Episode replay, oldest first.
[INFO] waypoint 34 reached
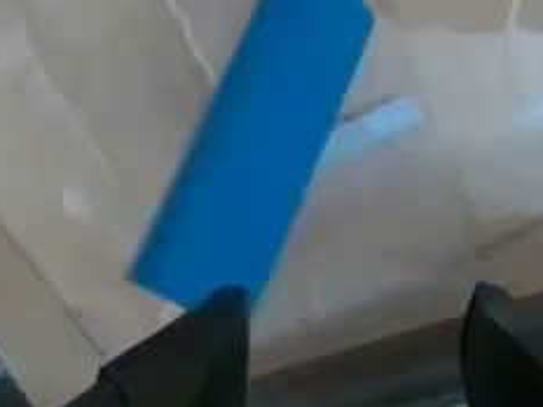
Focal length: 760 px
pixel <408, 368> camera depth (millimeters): 259
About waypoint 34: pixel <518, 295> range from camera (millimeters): 243
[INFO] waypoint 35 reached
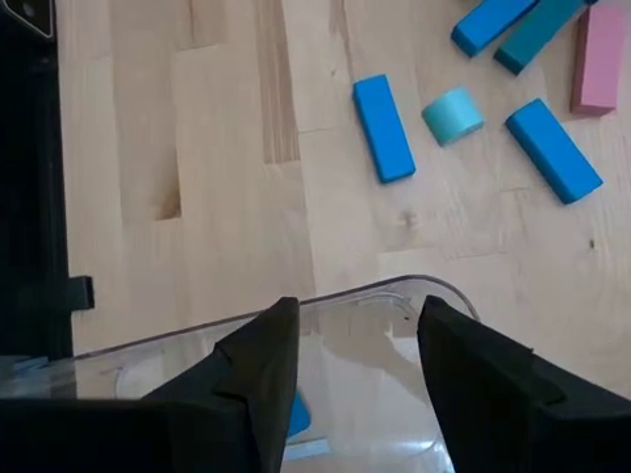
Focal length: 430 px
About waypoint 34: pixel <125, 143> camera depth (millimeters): 245
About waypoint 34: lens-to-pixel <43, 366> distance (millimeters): 291
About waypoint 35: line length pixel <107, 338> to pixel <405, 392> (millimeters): 222
